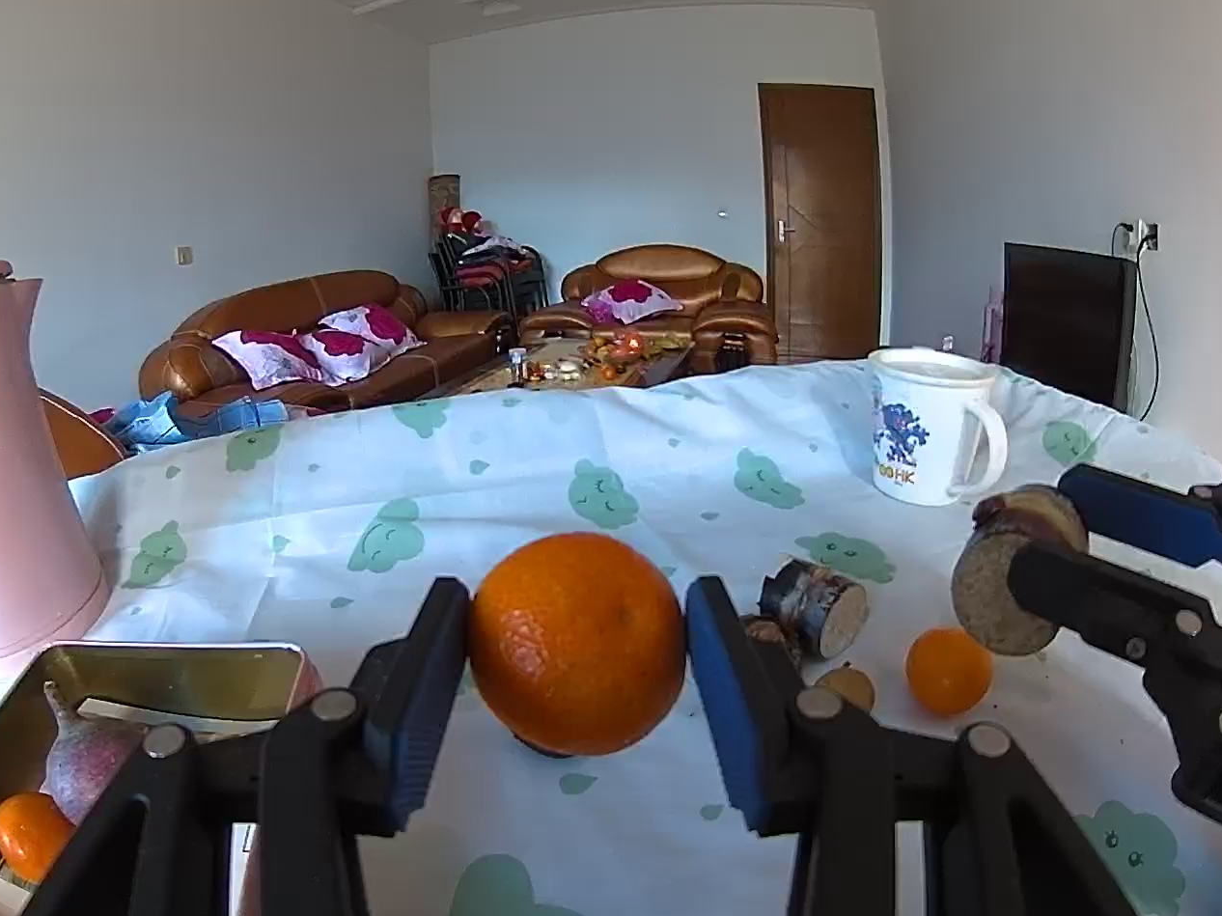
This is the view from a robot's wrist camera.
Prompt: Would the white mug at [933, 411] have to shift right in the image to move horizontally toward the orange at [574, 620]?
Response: no

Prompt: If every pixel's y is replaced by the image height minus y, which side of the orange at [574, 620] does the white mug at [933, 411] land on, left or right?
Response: right

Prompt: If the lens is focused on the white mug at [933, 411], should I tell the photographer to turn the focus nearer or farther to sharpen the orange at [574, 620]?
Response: nearer

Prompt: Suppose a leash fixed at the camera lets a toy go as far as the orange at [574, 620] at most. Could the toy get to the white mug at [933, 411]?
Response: no

